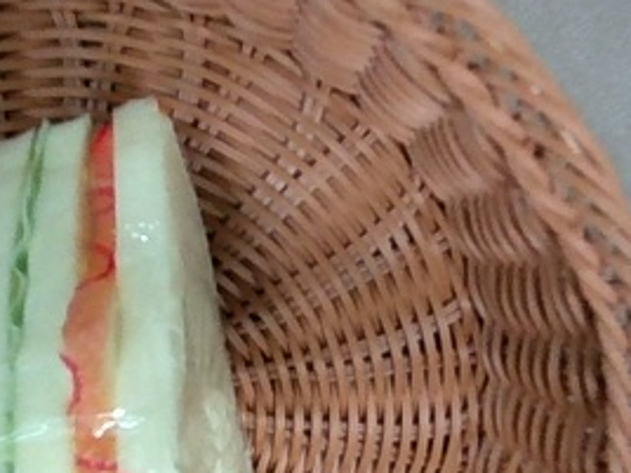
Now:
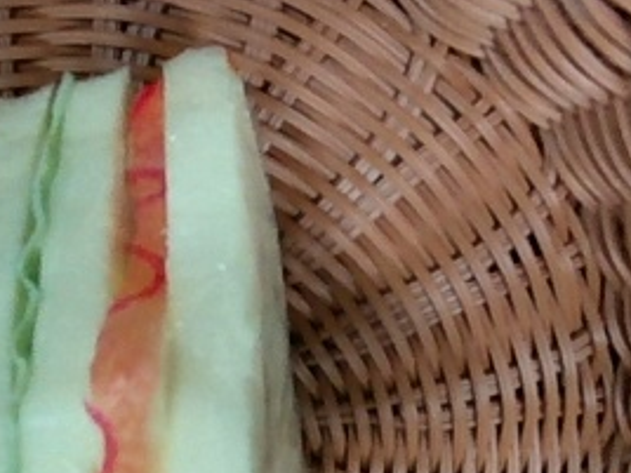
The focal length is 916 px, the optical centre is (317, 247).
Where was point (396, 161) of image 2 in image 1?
[297, 174]
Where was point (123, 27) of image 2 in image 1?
[86, 83]
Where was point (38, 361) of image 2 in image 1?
[27, 326]
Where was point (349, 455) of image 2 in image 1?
[276, 404]
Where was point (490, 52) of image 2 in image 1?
[360, 90]
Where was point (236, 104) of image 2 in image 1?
[166, 139]
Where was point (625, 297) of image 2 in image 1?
[479, 271]
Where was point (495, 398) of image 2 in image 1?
[386, 355]
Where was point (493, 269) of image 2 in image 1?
[377, 253]
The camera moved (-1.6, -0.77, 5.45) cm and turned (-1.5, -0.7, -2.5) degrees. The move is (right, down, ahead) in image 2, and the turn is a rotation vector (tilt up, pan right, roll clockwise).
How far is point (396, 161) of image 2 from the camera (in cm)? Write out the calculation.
Same point in image 1: (297, 174)
Lens distortion: small
With the camera's turn undone = (297, 174) rotated by (1.5, 0.7, 2.5) degrees = (312, 149)
Disparity in x = 312 - 396 = -84 px
Pixels from centre = 312 - 317 = -5 px
Depth = (focal length * move right - pixels from centre * move ahead) / disparity = (916 * (-1.6) - (-5) * 5.45) / (-84) = (-1465.6 - (-27.25)) / (-84) = -1438.35 / (-84) = 17.1 cm
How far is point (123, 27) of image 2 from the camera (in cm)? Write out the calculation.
Same point in image 1: (86, 83)
Lens distortion: small
With the camera's turn undone = (86, 83) rotated by (1.5, 0.7, 2.5) degrees = (105, 49)
Disparity in y = 49 - 27 = 22 px
Pixels from centre = 49 - 247 = -198 px
Depth = (focal length * move down - pixels from centre * move ahead) / disparity = (916 * (-0.77) - (-198) * 5.45) / 22 = (-705.32 - (-1079.1)) / 22 = 373.78 / 22 = 17.0 cm
